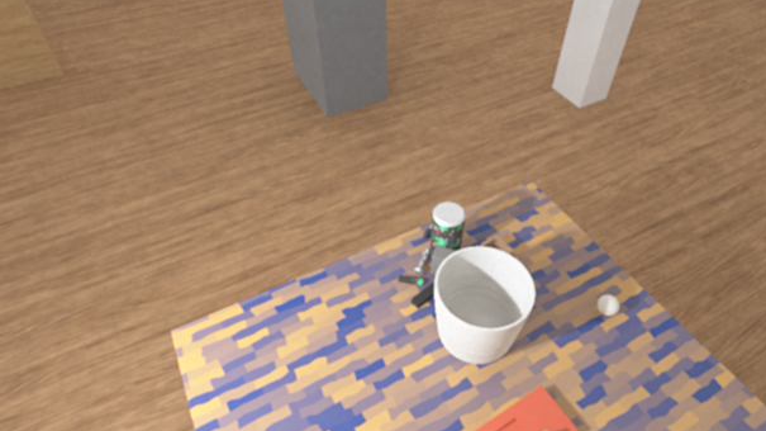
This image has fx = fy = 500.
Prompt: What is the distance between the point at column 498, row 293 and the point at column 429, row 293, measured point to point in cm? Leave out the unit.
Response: 13.4

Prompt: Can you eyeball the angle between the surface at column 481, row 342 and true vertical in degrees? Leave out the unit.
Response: 5

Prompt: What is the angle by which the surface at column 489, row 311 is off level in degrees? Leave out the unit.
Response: 1

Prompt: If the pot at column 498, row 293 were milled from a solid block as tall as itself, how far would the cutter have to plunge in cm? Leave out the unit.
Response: 14.1

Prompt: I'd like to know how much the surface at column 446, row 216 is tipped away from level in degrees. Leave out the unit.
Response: 2

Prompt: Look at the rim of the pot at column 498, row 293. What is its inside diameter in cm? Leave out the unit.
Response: 16.4

